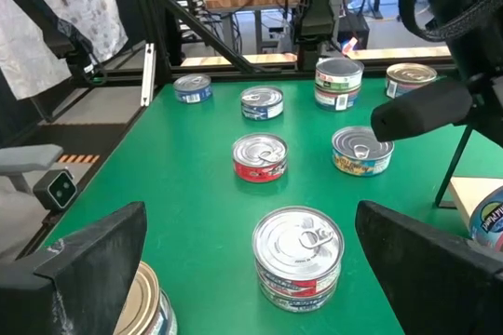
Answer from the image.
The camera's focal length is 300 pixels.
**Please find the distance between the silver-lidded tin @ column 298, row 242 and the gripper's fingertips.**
205 mm

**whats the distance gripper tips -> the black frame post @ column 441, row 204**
373 mm

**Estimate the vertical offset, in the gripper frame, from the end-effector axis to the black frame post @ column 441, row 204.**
down by 122 mm

